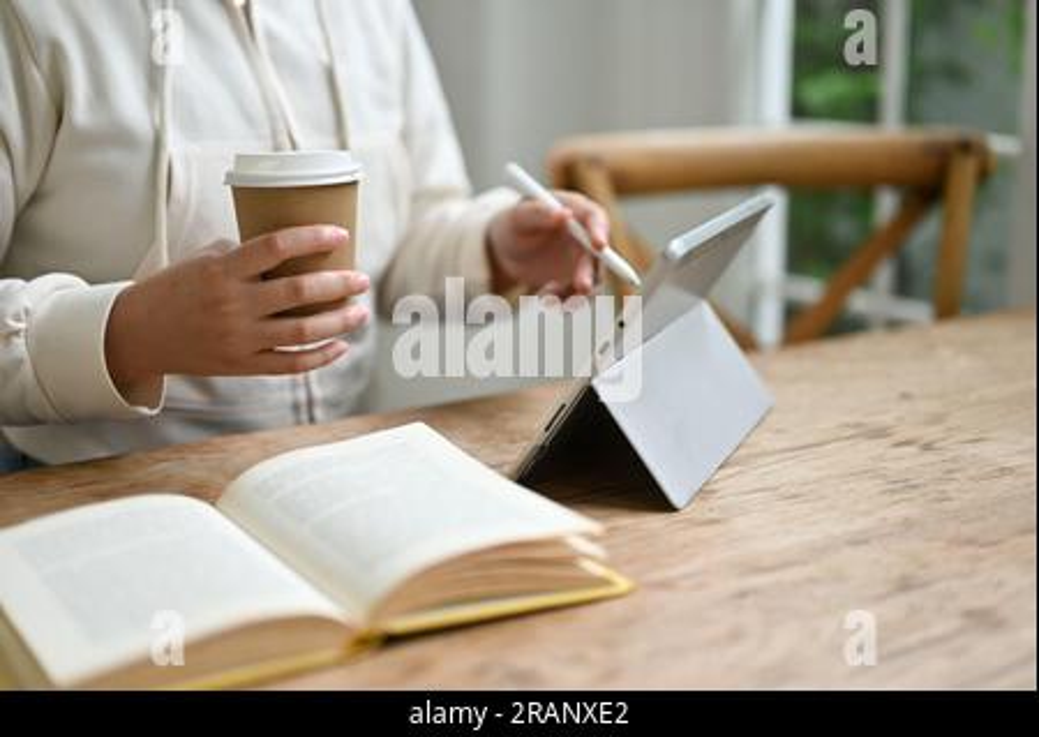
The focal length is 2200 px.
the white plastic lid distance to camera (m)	1.34
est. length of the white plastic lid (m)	0.08
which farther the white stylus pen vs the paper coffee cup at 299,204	white stylus pen
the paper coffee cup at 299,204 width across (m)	0.08
